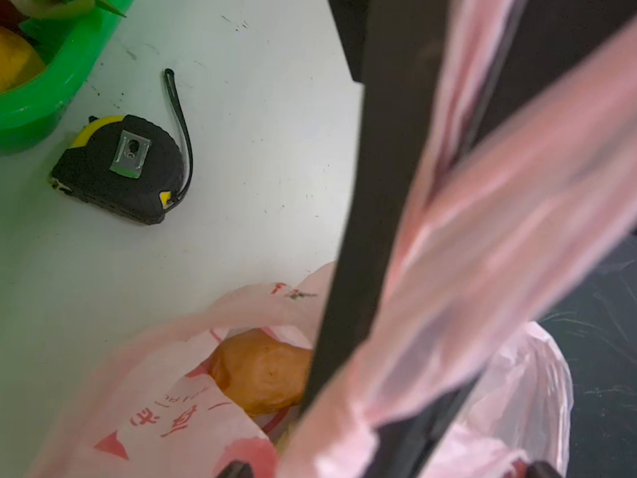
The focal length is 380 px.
**Depth to the point at x=16, y=101, please.
[A] 0.244m
[B] 0.120m**
[A] 0.244m

**Work out how far the point at x=506, y=454 is from the camera's viewpoint.
[A] 0.151m
[B] 0.082m**
[B] 0.082m

**In this picture, how far from the camera is the point at x=184, y=220?
[A] 0.046m
[B] 0.091m
[C] 0.345m
[D] 0.177m**
[C] 0.345m

**How far away does the point at x=48, y=357 sit from the point where this was shot?
[A] 0.028m
[B] 0.061m
[C] 0.134m
[D] 0.292m**
[D] 0.292m

**Estimate depth: the point at x=70, y=340.
[A] 0.603m
[B] 0.298m
[C] 2.470m
[D] 1.221m**
[B] 0.298m

**Estimate the camera's range to the point at x=383, y=159.
[A] 0.046m
[B] 0.067m
[C] 0.098m**
[A] 0.046m

